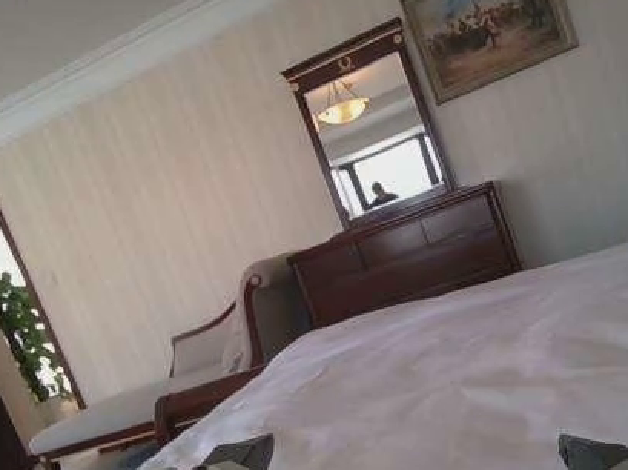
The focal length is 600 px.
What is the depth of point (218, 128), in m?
3.654
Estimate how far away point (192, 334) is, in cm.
393.3
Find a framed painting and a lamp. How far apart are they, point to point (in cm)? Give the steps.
Framed painting: pixel (493, 19), depth ≈ 317.9 cm
Lamp: pixel (343, 111), depth ≈ 342.4 cm
Gap across the image ≈ 91.5 cm
Depth gap = 342.4 - 317.9 = 24.5 cm
Straight-line distance = sqrt(gap across the image^2 + depth gap^2) = sqrt(91.5^2 + 24.5^2) = 94.7 cm
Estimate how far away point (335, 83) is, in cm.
339.9
